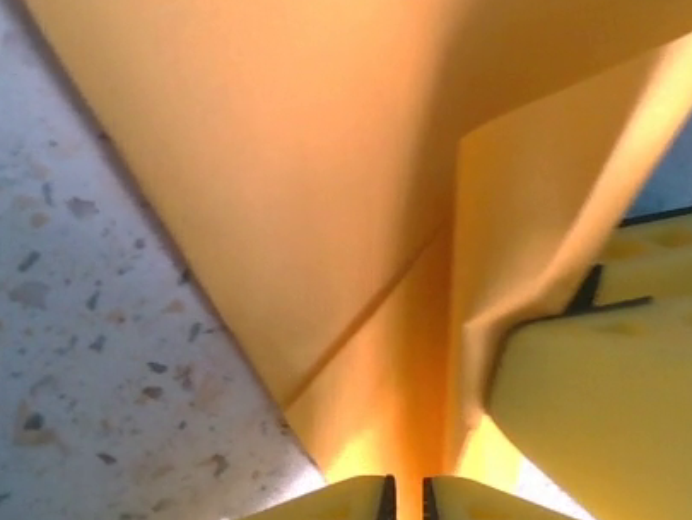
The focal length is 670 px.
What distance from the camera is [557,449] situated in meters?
0.084

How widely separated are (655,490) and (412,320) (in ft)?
0.135

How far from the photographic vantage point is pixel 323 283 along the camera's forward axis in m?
0.091

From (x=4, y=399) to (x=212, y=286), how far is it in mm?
25

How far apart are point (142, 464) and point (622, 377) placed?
0.059 m

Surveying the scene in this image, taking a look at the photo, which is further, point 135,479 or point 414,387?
point 414,387

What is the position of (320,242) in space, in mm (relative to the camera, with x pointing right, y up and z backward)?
(-3, 2, -89)

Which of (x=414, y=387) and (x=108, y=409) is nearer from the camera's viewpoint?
(x=108, y=409)

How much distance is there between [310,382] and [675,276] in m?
0.061

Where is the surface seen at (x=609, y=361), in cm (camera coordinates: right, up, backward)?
(3.2, -1.2, -7.8)

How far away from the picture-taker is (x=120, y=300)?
0.075m

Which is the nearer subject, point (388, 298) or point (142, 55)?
point (142, 55)

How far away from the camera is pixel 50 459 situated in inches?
2.96

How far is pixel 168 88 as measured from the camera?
71 millimetres

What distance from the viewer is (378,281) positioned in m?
0.097

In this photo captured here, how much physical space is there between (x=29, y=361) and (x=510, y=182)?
5.9 centimetres

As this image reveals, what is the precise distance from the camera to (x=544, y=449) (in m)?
0.085

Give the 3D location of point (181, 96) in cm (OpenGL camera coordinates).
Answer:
(-1.7, 1.7, -7.2)

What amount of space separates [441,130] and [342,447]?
1.96 inches

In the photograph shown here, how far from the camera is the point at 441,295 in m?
0.103

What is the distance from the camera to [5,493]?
73 millimetres
